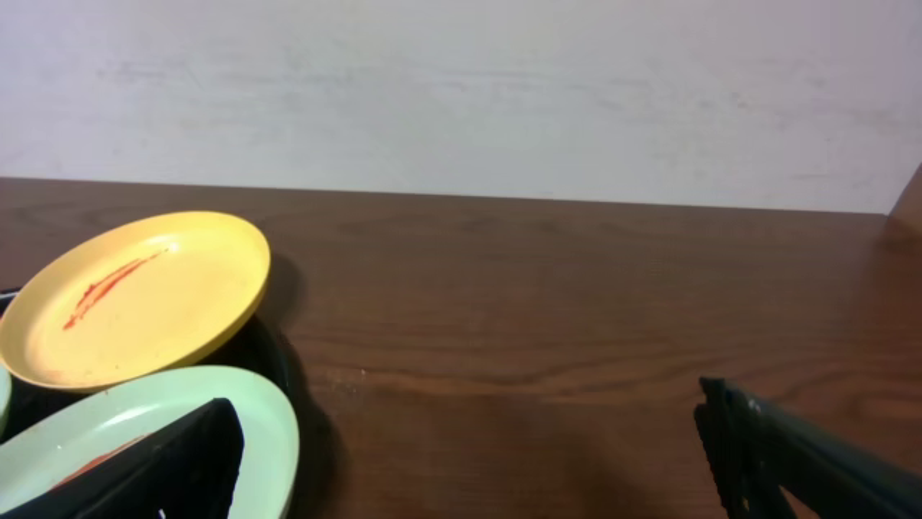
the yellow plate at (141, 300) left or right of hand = left
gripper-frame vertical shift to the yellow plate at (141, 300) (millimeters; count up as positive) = -109
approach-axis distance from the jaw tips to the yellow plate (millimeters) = 240
